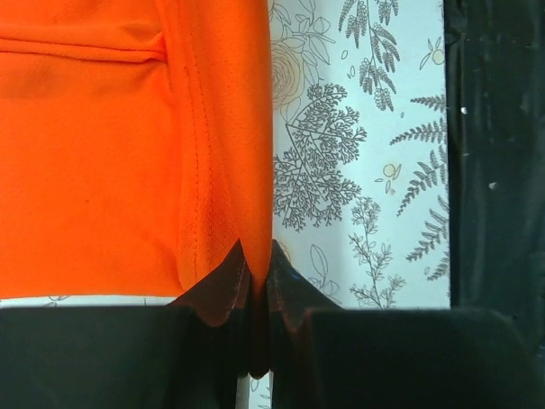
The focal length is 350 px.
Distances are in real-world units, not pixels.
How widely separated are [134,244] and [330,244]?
0.360 feet

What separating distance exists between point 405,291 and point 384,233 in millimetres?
40

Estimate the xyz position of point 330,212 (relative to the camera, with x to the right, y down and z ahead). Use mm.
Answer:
(34, 4, 209)

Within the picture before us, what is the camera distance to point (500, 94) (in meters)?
0.22

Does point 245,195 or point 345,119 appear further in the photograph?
point 345,119

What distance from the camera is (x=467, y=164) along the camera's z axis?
22.0 centimetres

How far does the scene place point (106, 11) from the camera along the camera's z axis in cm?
17.1

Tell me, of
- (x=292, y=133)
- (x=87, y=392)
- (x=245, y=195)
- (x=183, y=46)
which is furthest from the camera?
(x=292, y=133)

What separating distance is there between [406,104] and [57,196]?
0.20 metres

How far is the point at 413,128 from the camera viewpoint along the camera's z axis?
21.2cm

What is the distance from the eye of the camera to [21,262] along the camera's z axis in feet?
0.59

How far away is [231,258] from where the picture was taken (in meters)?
0.12

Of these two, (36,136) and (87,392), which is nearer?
(87,392)

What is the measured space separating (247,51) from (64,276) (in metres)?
0.15

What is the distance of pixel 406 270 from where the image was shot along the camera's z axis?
0.723 feet

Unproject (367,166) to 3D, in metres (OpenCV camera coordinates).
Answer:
(0.056, -0.023, 0.210)

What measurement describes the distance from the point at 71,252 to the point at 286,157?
0.415 feet

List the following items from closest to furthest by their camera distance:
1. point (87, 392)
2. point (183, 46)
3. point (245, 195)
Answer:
point (87, 392) → point (245, 195) → point (183, 46)

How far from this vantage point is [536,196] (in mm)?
230

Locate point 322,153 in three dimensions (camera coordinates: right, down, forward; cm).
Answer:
(2.8, -2.9, 20.5)

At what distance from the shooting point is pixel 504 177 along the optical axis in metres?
0.23

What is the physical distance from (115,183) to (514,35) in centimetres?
24.9
